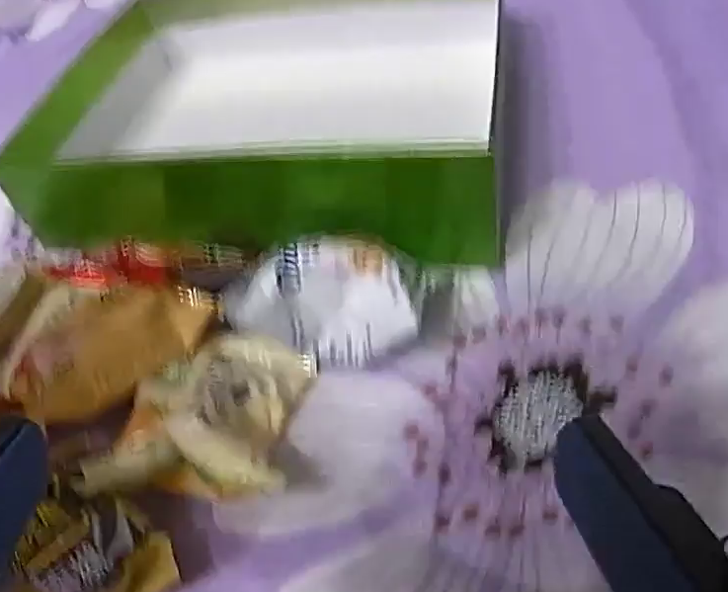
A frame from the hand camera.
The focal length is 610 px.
**Question:** I need to know which is nearer the camera, the spot at 135,337 or the spot at 64,513.
(A) the spot at 135,337
(B) the spot at 64,513
**Answer:** B

**Question:** Estimate the true distance between the spot at 638,21 and the spot at 270,370.
(A) 67 centimetres
(B) 18 centimetres
(C) 9 centimetres
(D) 34 centimetres
**Answer:** D

**Question:** From the viewpoint of this shot, is the spot at 373,167 under 9.6 centimetres away?
(A) Yes
(B) No
**Answer:** B

